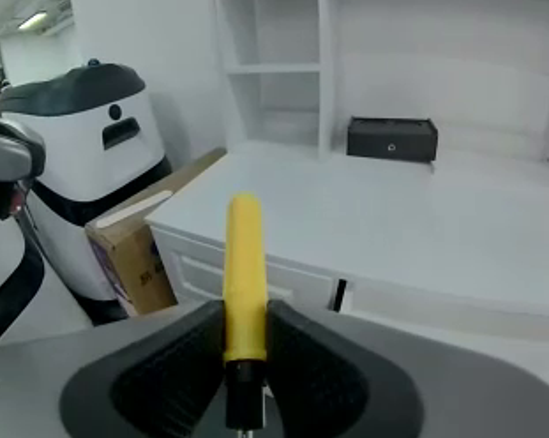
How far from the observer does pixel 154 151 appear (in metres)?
0.94

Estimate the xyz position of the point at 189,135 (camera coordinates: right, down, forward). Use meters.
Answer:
(-0.377, -0.370, 1.106)

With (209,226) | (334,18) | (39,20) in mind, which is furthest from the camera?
(39,20)

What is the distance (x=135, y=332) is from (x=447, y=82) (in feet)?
2.84

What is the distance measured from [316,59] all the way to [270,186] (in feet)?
1.48

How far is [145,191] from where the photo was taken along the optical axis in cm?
74.7

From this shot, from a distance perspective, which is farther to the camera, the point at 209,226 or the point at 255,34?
the point at 255,34

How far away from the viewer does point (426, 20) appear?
21.54 inches

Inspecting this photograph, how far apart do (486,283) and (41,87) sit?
113.7 cm

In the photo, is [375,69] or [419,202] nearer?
[419,202]

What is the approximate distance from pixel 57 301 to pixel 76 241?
0.21 metres

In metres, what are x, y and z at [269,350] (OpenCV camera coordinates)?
(-0.002, 0.057, 0.112)

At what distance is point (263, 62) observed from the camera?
78.0cm

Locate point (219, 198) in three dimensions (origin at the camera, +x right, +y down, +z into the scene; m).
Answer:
(-0.118, -0.043, 0.566)

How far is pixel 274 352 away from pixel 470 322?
1.517 ft

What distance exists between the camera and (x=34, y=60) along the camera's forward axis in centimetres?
364.8

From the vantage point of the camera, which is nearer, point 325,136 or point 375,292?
point 375,292

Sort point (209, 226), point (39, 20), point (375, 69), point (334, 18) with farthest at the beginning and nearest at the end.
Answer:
1. point (39, 20)
2. point (375, 69)
3. point (334, 18)
4. point (209, 226)

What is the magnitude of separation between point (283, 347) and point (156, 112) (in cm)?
127.3

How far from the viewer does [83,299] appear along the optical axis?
0.93m

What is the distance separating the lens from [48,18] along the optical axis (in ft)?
10.21

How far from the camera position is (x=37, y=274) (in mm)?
568

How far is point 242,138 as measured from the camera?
79.3 cm
